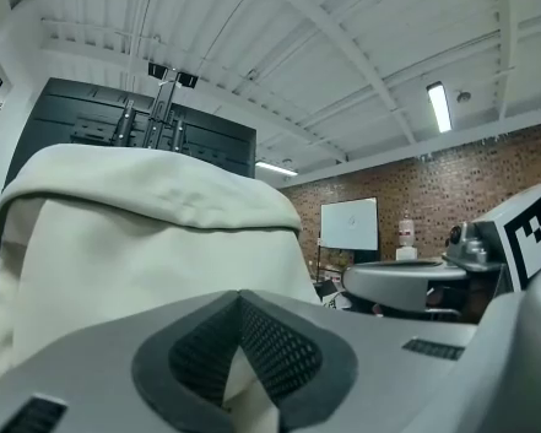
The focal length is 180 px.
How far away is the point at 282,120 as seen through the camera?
3.14 m

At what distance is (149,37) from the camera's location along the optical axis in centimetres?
120.4

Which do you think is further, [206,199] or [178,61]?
[178,61]

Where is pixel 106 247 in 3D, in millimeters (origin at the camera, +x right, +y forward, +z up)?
(-98, 87, -22)

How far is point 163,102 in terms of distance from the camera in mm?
645

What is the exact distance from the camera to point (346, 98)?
2561mm

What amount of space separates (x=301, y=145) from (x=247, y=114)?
5.632 feet

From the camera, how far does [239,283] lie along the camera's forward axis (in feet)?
0.46

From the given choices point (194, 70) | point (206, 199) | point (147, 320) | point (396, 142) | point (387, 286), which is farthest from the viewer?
point (396, 142)

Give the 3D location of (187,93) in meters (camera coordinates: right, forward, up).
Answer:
(-1.220, 2.241, 1.849)

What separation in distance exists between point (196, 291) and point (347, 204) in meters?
4.33

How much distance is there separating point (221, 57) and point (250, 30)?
20.49 inches

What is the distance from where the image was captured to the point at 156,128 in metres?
0.63

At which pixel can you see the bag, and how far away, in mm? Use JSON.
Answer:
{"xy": [144, 239], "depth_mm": 116}

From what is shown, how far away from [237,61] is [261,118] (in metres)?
1.09

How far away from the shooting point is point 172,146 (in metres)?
0.64

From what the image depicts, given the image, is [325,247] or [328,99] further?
[325,247]

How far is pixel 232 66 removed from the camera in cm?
188.6
